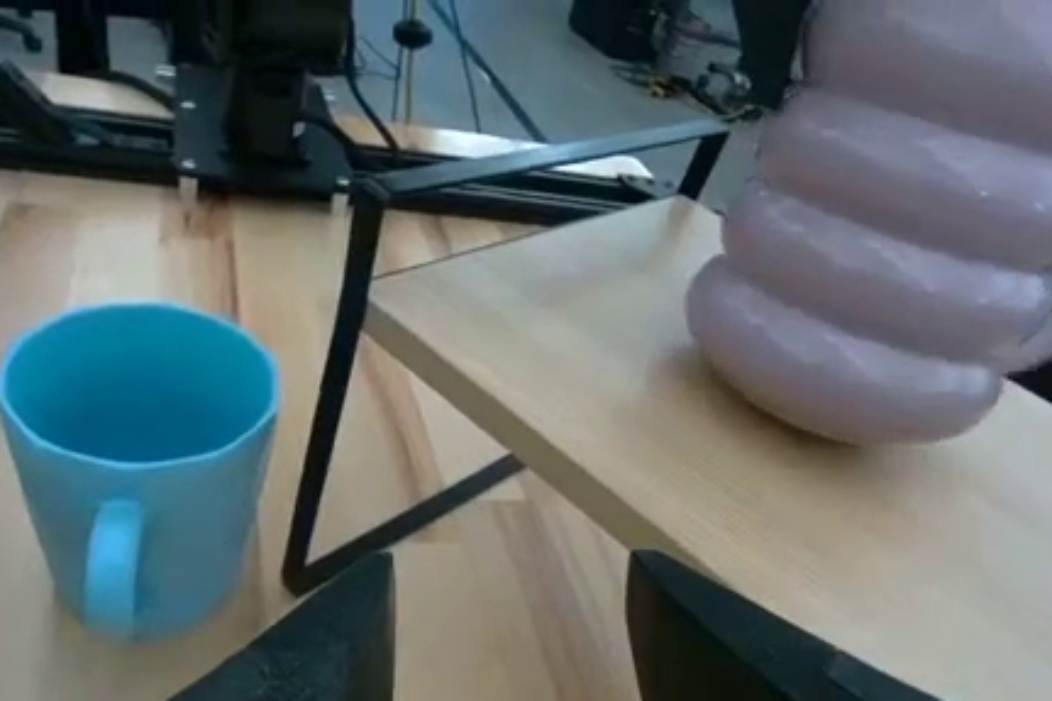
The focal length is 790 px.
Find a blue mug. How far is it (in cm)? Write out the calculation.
Position in the image: (140, 382)
Opposite edges: (112, 307), (206, 615)
Size in pixels = √((206 - 112)² + (615 - 307)²) = 322 px
Actual size ≈ 11.8 cm
Distance from the camera = focal length · actual size / size in pixels = 790 · 11.8 / 322 = 29.0 cm
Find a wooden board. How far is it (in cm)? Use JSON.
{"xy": [1001, 558], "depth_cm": 22.3}
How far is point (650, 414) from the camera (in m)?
0.227
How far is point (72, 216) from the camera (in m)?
0.499
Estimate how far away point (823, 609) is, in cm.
18.8
